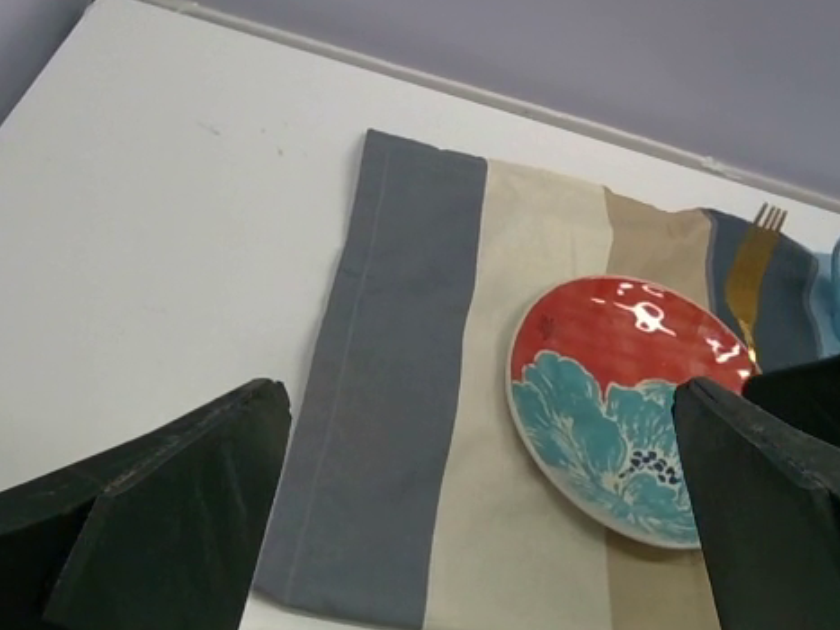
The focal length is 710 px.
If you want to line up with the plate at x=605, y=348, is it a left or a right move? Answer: Right
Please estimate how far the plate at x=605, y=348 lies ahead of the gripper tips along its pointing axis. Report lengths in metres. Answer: 0.234m
